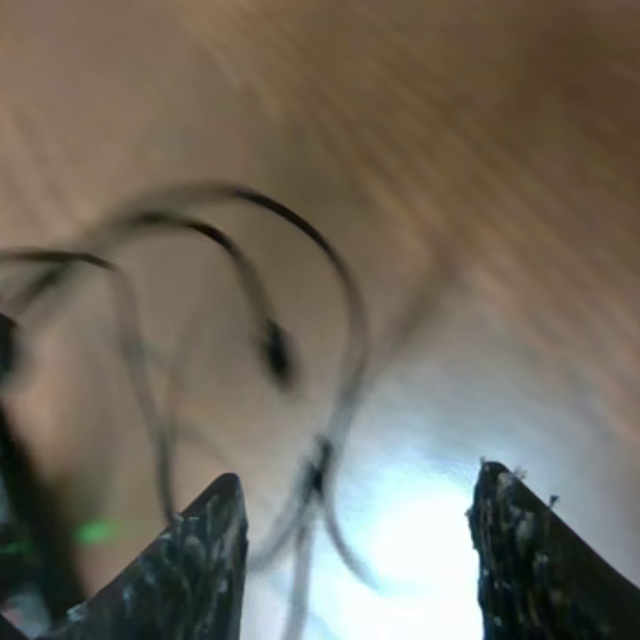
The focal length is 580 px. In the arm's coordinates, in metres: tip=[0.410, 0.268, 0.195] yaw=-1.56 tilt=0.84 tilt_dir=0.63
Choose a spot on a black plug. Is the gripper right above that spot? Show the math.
Black plug: at (276, 340)
Going straight down, the gripper lands at: (587, 478)
Error right in the picture ≈ -0.184 m
Error up in the picture ≈ 0.081 m
Picture right, in the arm's axes = (cos(yaw), sin(yaw)) = (cos(-1.56), sin(-1.56)) = (0.011, -1.000)
Picture up, in the arm's axes = (-sin(yaw), cos(yaw)) = (1.000, 0.011)
Move = error right × picture right + error up × picture up = -0.184 × (0.011, -1.000) + 0.081 × (1.000, 0.011) = (0.079, 0.185) m
Goal = tip + move = (0.410, 0.268) + (0.079, 0.185) = (0.489, 0.453) m
Length of the move = √(0.079² + 0.185²) = 0.201 m
Lined up (within 0.02 m)? 0.201 ≥ 0.02, so no
